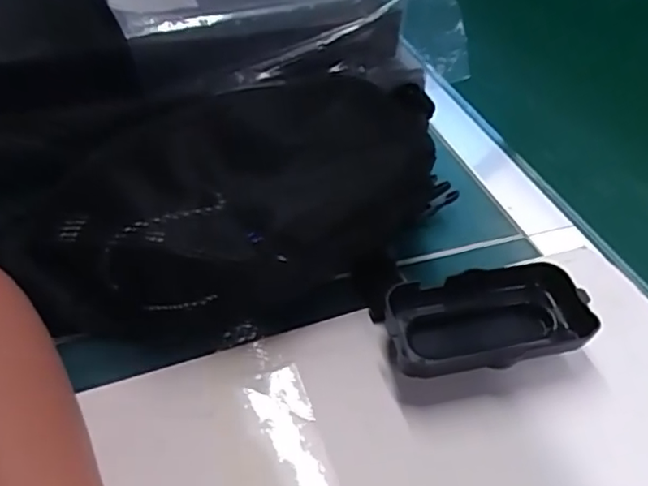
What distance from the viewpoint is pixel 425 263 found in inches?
15.09

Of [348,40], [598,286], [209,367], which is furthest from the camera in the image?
[348,40]

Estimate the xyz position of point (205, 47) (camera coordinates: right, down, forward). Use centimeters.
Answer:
(-7.7, -12.6, 38.3)

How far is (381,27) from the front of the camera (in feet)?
1.390

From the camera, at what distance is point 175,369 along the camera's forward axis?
0.314 metres

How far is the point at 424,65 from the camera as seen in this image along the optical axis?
1.495 feet

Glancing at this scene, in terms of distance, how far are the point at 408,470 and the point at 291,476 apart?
5.4 centimetres

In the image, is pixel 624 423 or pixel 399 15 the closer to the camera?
pixel 624 423

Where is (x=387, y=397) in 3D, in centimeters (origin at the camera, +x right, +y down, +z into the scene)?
(3.2, 7.9, 30.6)

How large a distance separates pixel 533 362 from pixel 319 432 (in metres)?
0.119

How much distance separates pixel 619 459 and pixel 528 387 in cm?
5.2

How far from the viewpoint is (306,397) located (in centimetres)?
30.6

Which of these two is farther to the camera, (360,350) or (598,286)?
(598,286)

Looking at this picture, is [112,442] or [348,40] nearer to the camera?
[112,442]

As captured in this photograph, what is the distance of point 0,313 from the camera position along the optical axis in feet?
0.850

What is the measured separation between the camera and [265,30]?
0.393m

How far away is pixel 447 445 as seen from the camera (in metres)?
0.293

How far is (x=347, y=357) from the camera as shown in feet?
1.057

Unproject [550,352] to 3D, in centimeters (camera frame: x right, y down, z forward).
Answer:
(12.1, 5.8, 31.9)

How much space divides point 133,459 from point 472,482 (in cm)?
15.6

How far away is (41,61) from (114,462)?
24.8cm

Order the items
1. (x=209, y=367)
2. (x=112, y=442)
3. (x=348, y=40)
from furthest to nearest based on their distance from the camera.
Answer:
1. (x=348, y=40)
2. (x=209, y=367)
3. (x=112, y=442)

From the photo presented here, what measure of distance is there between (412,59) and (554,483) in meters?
0.307
